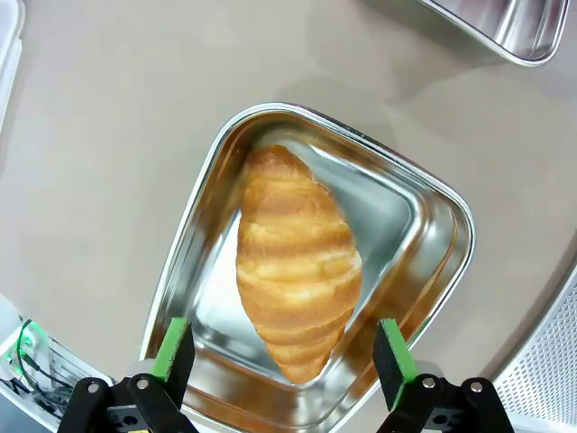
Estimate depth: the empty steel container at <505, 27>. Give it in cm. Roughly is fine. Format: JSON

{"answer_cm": 14}

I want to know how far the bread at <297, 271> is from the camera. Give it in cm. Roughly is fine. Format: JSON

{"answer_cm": 16}

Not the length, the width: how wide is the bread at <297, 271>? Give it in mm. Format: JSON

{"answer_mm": 65}

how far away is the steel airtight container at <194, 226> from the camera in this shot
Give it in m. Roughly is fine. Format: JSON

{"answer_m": 0.15}

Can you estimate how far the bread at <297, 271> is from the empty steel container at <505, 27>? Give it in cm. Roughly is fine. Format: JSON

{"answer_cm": 19}

